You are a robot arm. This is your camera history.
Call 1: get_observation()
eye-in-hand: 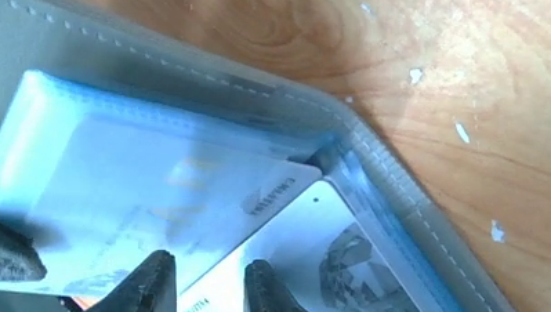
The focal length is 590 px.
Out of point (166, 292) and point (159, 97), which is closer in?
Point (159, 97)
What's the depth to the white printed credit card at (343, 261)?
5.4 in
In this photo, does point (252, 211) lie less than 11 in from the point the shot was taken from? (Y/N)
Y
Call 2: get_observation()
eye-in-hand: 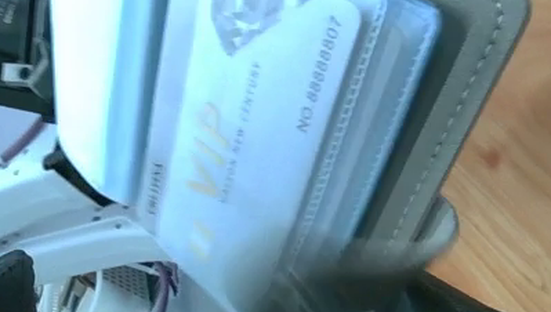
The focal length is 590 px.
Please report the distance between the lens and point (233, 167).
5.8 in
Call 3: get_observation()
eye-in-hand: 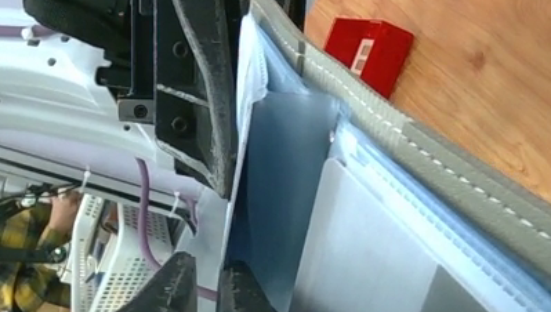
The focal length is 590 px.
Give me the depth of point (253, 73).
6.6 in
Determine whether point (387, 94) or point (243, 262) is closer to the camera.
Point (243, 262)
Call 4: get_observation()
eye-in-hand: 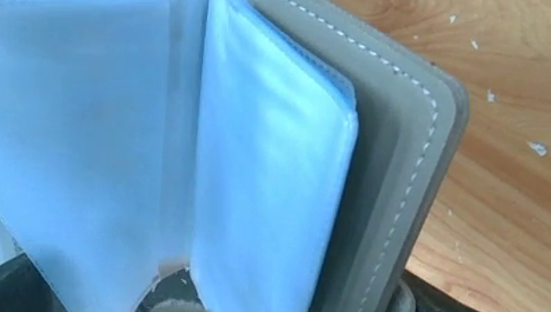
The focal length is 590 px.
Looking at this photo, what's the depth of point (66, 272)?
5.0 in
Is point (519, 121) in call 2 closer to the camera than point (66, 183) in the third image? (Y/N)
Y
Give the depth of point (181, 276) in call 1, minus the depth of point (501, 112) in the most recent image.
-2.4 in
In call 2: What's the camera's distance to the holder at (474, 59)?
4.2 in
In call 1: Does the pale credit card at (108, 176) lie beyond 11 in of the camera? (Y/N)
N
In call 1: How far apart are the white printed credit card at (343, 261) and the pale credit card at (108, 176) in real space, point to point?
2.2 in
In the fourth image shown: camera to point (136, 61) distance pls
4.4 in
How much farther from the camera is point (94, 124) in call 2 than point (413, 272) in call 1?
2.1 in
